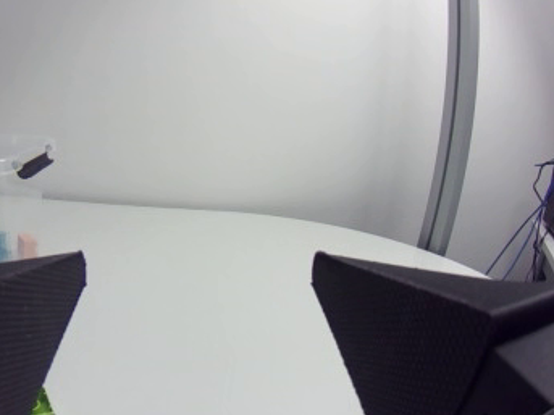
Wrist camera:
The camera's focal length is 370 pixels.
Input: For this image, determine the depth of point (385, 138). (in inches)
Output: 34.8 in
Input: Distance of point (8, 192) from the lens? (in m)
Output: 0.315 m
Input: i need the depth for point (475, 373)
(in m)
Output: 0.048 m
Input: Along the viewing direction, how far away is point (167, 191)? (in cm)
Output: 78.0 cm
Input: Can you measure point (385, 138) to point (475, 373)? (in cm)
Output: 89.3 cm
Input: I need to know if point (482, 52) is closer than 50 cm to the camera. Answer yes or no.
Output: No
